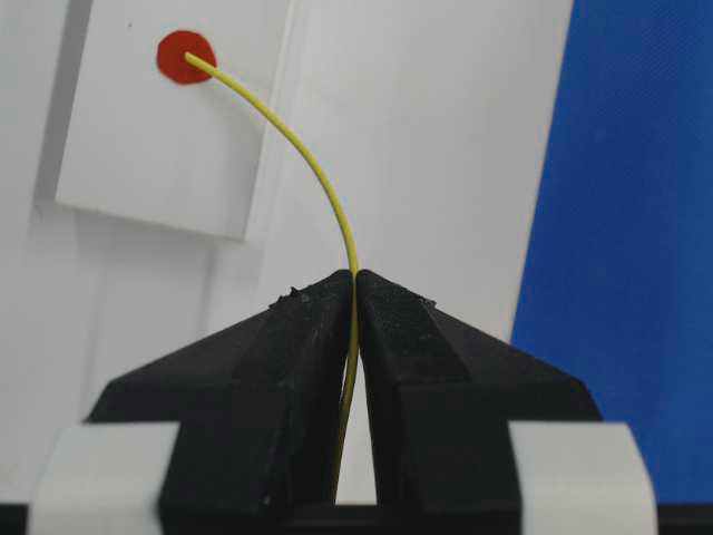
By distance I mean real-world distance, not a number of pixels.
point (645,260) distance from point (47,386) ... 199 mm
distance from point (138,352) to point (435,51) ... 133 mm
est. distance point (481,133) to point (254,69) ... 76 mm
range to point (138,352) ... 222 mm
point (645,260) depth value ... 238 mm
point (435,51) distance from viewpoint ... 225 mm
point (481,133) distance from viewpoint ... 228 mm
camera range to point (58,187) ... 201 mm
